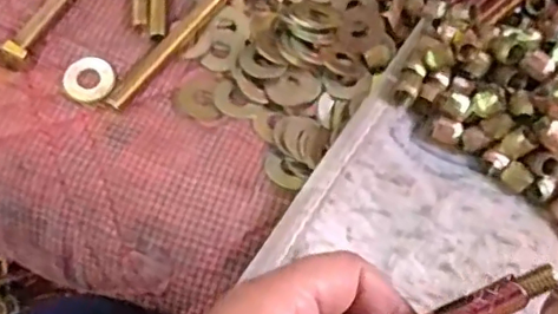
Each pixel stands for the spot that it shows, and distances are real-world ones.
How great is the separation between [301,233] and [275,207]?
22 millimetres

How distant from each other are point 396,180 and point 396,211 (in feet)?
0.048

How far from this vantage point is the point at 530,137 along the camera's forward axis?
1.001 feet

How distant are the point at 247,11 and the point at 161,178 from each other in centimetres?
11.0

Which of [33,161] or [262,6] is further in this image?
[262,6]

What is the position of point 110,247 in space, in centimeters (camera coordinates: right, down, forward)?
(-7.6, 4.0, 29.5)

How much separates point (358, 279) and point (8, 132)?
0.577ft

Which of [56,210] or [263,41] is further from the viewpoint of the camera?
[263,41]

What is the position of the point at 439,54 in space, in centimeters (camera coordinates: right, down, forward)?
(7.7, -4.9, 31.5)

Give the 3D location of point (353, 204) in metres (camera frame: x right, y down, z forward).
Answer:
(0.033, 0.021, 0.294)

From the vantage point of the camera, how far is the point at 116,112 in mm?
312

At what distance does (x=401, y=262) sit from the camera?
28.8 cm

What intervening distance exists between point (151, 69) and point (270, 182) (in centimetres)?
8.2

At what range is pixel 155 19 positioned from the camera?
0.333 m

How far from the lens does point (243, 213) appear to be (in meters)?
0.294

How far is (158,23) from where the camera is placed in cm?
33.3

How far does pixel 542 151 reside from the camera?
0.305 metres

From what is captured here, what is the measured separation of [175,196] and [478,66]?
0.158 meters

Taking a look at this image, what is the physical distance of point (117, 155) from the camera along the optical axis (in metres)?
0.301

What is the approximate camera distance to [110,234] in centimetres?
29.4

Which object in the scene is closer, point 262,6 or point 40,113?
point 40,113
